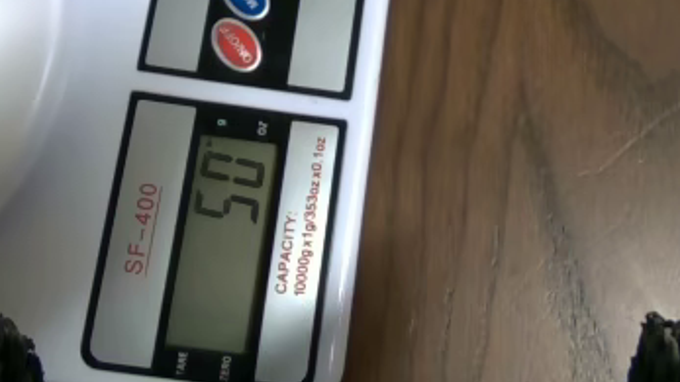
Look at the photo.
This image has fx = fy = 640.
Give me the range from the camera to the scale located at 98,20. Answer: ~6.4 inches
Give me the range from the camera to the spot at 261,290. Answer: ~6.2 inches
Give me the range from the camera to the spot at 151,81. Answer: ~6.4 inches
